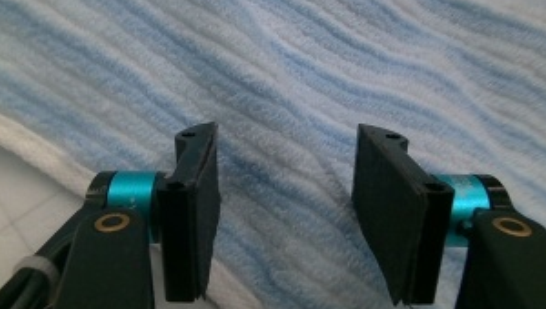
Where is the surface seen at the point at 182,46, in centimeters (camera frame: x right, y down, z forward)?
(-2.5, -3.1, 10.9)

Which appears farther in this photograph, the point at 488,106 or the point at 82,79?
the point at 488,106

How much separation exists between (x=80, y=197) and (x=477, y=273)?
8.5 centimetres

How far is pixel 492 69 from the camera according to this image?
148 mm

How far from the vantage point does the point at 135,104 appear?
0.099 metres

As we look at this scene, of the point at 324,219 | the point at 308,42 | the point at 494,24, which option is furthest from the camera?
the point at 494,24

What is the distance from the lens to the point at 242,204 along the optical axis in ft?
0.311

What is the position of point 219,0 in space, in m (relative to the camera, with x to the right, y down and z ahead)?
(-0.016, -0.045, 0.113)

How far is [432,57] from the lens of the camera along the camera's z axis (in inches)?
5.71

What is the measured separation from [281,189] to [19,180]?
0.237 ft

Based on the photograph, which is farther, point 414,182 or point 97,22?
point 97,22

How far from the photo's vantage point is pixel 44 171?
0.102m

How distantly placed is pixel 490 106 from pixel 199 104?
0.098 metres

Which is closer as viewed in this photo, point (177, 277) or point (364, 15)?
point (177, 277)

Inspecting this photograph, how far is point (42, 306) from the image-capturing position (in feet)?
0.194

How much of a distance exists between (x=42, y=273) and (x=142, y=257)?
1.7cm

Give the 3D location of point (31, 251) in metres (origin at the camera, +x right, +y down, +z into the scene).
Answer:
(-0.061, 0.025, 0.097)

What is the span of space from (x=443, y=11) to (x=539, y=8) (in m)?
0.044

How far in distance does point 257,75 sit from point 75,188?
0.054 meters

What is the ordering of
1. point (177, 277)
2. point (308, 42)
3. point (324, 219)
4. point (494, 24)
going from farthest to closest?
point (494, 24) > point (308, 42) > point (324, 219) > point (177, 277)

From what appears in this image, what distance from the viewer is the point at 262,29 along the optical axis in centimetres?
12.7

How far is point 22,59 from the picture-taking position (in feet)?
0.312

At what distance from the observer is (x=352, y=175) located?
105 millimetres
